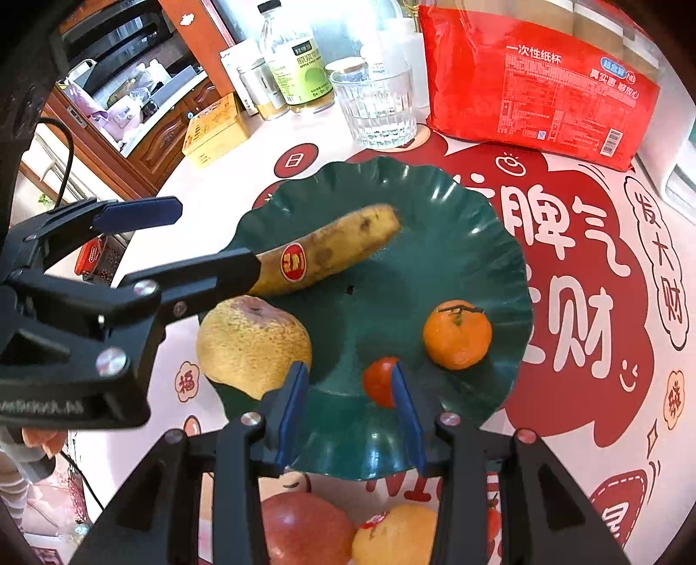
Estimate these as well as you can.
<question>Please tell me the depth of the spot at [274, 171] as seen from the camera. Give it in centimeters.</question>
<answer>28.0 cm</answer>
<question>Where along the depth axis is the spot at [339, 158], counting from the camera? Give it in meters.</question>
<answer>0.259 m</answer>
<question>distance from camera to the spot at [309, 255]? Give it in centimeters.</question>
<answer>16.9 cm</answer>
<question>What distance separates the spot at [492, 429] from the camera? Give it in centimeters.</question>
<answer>13.7 cm</answer>
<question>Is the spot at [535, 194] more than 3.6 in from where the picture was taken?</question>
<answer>yes</answer>
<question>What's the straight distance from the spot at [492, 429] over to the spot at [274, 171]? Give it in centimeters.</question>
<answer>32.8 cm</answer>
